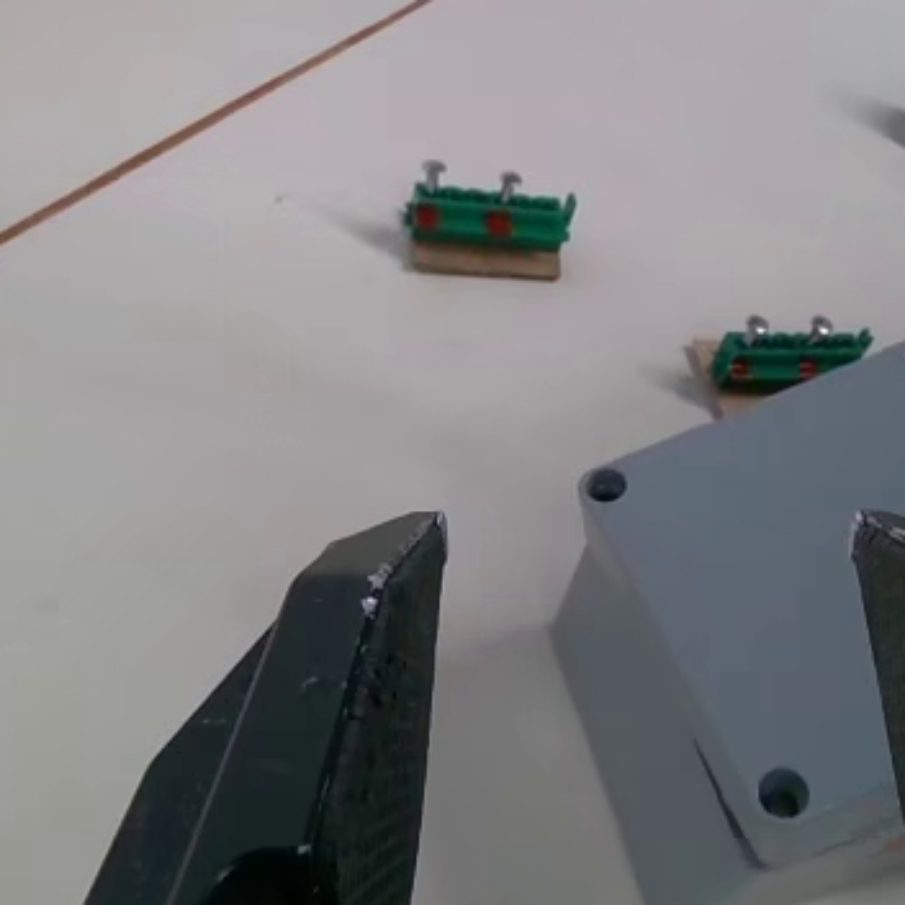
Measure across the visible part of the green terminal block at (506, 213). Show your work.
Physical size ≈ 4.5 cm
Endpoints: (411, 200), (569, 223)
Size in the image = sqrt((569 - 411)^2 + (223 - 200)^2) = 160 px
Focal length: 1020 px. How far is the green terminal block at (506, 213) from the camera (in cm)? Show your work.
Distance from the camera = focal length * physical size / size in the image = 1020 * 4.5 / 160 = 28.7 cm
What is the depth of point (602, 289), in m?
0.302
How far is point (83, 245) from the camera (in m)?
0.259
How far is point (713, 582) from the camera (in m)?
0.169
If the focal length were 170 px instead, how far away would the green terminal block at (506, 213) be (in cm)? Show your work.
Distance from the camera = focal length * physical size / size in the image = 170 * 4.5 / 160 = 4.8 cm
